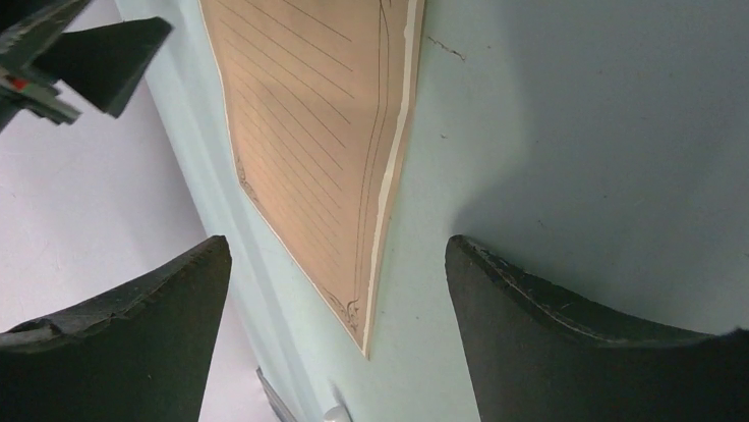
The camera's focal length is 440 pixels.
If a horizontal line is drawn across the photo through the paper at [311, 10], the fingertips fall below it.
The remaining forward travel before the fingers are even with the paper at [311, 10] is 80 millimetres.
